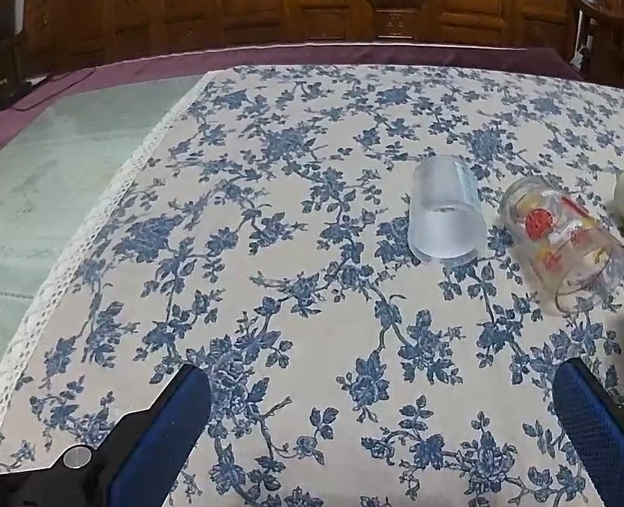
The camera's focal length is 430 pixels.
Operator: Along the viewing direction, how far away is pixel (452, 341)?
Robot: 26.7 cm
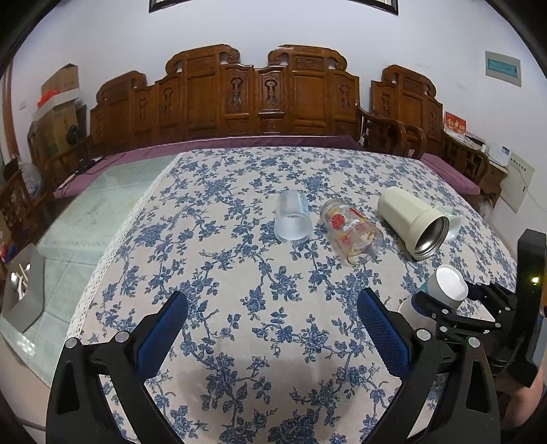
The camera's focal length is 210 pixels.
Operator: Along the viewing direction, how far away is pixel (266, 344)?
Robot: 21.0 cm
